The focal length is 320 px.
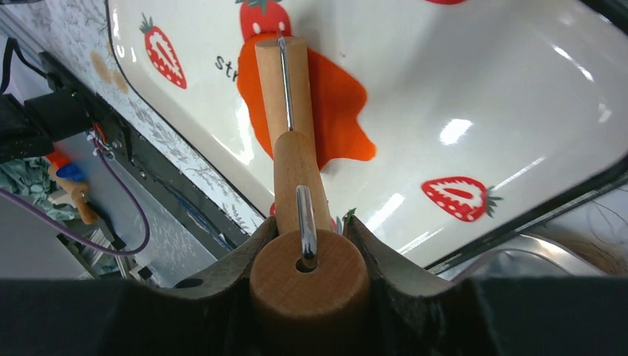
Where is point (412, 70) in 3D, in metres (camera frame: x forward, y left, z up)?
(0.171, -0.051, 0.059)

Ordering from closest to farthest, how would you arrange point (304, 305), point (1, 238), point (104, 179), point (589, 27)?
1. point (304, 305)
2. point (589, 27)
3. point (104, 179)
4. point (1, 238)

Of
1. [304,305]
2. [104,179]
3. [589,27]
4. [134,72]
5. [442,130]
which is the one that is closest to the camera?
[304,305]

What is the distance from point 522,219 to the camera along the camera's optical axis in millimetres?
176

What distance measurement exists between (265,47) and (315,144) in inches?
3.08

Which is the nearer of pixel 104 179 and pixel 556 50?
pixel 556 50

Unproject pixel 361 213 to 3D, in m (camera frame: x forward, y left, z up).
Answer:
(0.249, -0.035, -0.024)

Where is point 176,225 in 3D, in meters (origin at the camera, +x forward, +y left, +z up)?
(0.513, 0.226, -0.070)

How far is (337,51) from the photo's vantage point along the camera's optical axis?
0.191 metres

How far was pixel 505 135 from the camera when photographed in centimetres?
16.0

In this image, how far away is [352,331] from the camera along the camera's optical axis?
0.080m

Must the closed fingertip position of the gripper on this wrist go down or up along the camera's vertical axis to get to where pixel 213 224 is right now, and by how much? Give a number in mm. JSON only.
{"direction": "down", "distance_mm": 39}

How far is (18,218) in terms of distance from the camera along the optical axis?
5.918 ft

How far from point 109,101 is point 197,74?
0.757 feet

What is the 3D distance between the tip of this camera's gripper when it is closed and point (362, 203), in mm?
100

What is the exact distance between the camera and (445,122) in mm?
174

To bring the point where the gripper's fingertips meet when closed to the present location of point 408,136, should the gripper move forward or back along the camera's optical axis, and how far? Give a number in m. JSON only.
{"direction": "forward", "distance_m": 0.043}

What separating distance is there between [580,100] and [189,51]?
269 millimetres

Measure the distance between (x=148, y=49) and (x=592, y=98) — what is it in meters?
0.338

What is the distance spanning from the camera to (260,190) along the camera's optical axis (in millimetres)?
316

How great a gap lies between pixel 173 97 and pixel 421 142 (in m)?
0.254

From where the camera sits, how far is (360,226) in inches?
4.80

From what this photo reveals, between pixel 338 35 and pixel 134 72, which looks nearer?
pixel 338 35

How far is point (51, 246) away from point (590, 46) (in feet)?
8.090

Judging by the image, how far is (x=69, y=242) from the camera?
1.963 meters

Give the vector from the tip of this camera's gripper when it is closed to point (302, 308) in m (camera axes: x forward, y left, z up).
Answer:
(-0.076, 0.003, -0.011)
